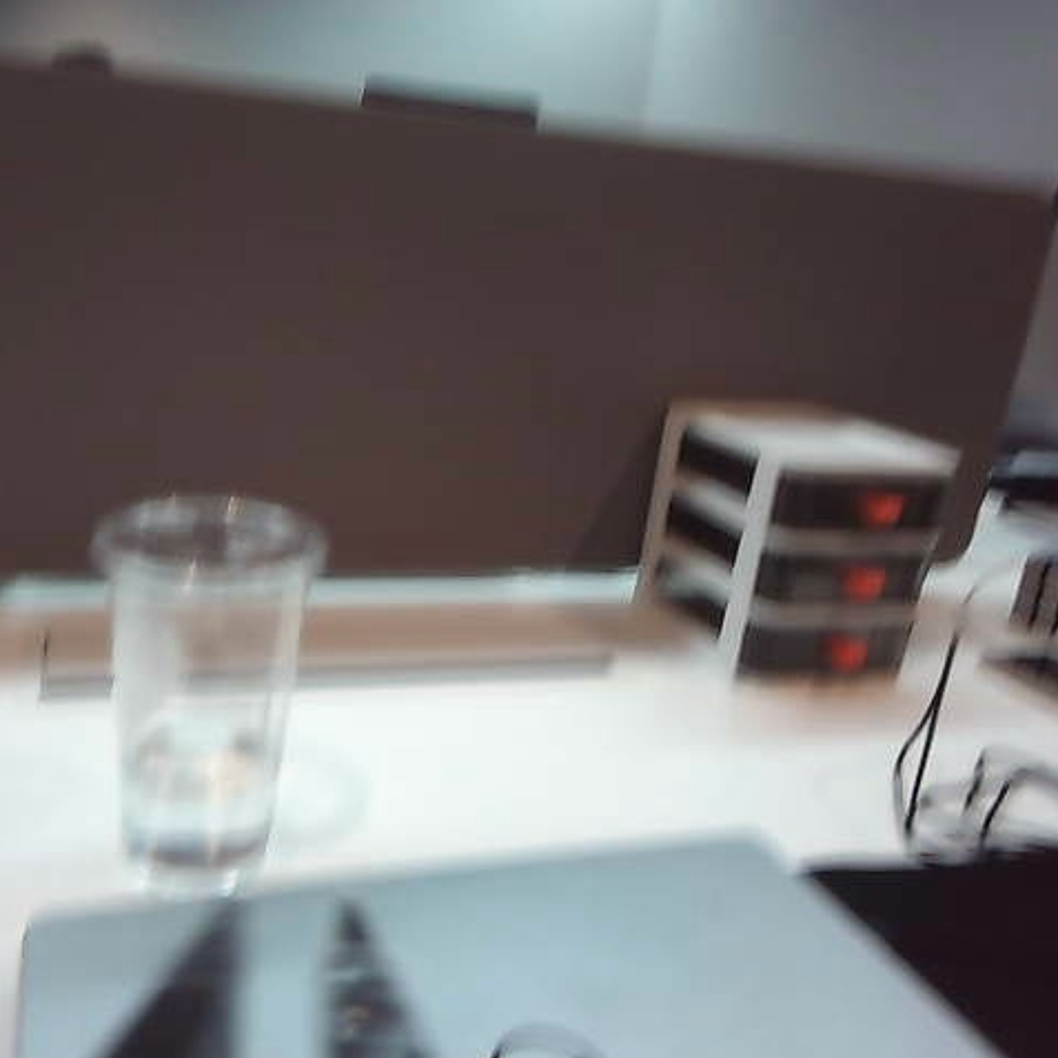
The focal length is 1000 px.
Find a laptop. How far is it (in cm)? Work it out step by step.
Location: (593, 957)
Opposite edges: (23, 951), (888, 951)
Size in pixels = 888 - 23 = 865 px
Actual size: about 33.2 cm
Distance = focal length * actual size / size in pixels = 1000 * 33.2 / 865 = 38.4 cm
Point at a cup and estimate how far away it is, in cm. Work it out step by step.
Location: (205, 677)
Opposite edges: (209, 495), (209, 881)
Size in pixels = 881 - 495 = 386 px
Actual size: about 16.6 cm
Distance = focal length * actual size / size in pixels = 1000 * 16.6 / 386 = 43.0 cm
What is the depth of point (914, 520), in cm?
68.8
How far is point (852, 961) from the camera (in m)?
0.40
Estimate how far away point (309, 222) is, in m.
0.66
